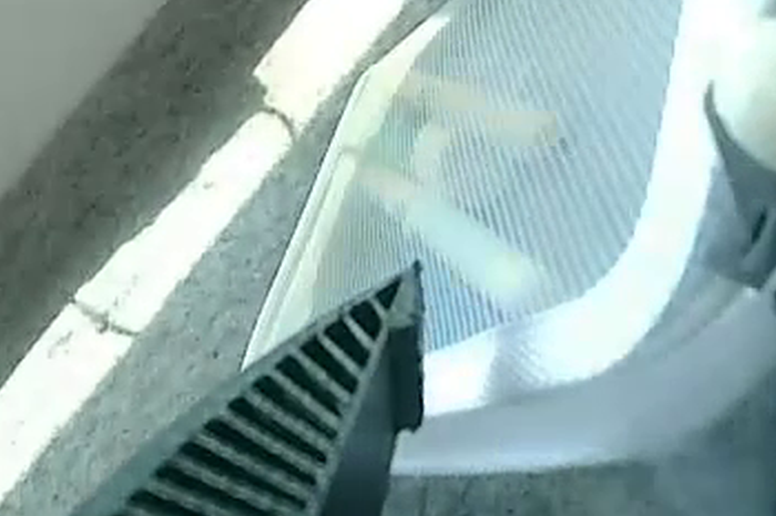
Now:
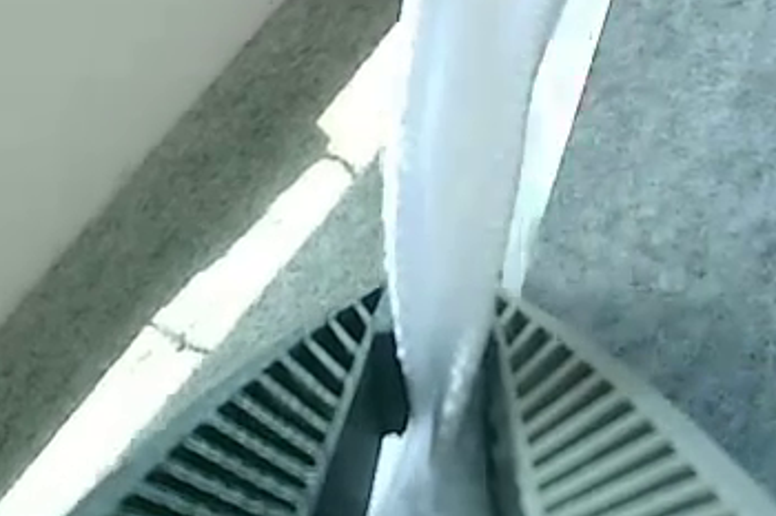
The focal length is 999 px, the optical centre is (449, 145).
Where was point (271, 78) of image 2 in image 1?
[203, 26]
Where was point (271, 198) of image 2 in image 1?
[203, 159]
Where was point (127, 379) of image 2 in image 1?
[45, 365]
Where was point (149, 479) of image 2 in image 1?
on the gripper
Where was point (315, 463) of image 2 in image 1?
on the gripper
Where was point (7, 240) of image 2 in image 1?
out of view
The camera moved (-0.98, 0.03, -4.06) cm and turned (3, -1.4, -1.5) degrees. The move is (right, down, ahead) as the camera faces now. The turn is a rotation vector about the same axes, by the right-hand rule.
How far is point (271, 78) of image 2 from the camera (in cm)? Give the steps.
Match in image 1: (203, 26)
Lens distortion: small
Without the rotation = (203, 26) rotated by (-3, 1.4, 1.5) degrees = (232, 73)
Parallax in x = 232 - 271 = -39 px
Pixels from centre = 232 - 449 = -217 px
Depth = (focal length × move right - pixels from centre × move ahead) / parallax = (999 × (-0.98) - (-217) × (-4.06)) / (-39) = (-979.02 - 881.02) / (-39) = -1860.04 / (-39) = 47.7 cm
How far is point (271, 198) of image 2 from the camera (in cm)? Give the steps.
Match in image 1: (203, 159)
Lens distortion: small
Without the rotation = (203, 159) rotated by (-3, 1.4, 1.5) degrees = (227, 205)
Parallax in x = 227 - 271 = -44 px
Pixels from centre = 227 - 449 = -222 px
Depth = (focal length × move right - pixels from centre × move ahead) / parallax = (999 × (-0.98) - (-222) × (-4.06)) / (-44) = (-979.02 - 901.32) / (-44) = -1880.34 / (-44) = 42.7 cm
